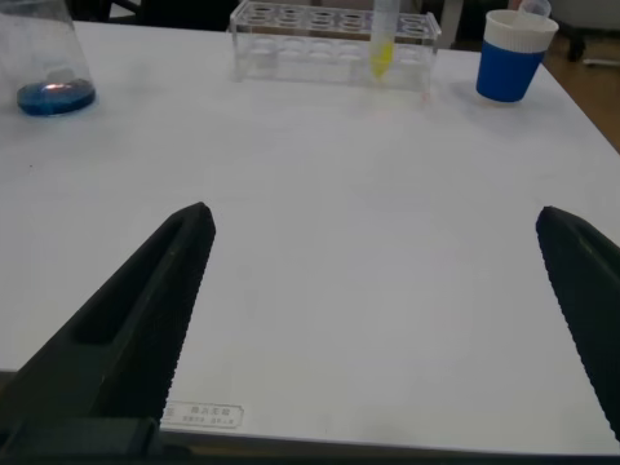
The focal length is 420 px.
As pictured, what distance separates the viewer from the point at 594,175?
387 millimetres

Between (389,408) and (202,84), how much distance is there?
435 millimetres

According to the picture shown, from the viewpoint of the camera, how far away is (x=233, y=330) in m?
0.26

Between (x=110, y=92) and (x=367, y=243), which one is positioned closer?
(x=367, y=243)

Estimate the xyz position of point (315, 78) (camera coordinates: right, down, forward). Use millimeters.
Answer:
(8, -194, 529)

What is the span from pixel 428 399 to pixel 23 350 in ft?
0.76

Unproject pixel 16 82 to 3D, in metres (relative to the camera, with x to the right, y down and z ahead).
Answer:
(-0.281, -0.145, 0.425)

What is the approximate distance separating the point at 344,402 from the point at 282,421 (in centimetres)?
3.4

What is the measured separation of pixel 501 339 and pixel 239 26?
471 mm

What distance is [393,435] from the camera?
0.21 meters

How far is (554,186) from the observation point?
373 millimetres

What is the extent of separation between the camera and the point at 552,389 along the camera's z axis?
9.02 inches

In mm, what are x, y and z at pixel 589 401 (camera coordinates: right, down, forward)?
(159, 96, 224)

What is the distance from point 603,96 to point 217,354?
8.972ft

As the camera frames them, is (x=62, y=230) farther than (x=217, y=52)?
No

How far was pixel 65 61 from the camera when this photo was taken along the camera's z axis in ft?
1.40

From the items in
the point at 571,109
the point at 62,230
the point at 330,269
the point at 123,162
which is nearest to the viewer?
the point at 330,269

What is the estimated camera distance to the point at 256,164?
0.39m

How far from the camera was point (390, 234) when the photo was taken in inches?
12.76

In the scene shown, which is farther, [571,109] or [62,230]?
[571,109]

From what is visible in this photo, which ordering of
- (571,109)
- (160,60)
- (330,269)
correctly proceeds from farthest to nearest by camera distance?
(160,60), (571,109), (330,269)

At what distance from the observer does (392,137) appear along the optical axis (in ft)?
1.42

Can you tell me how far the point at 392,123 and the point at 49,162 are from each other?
1.087ft
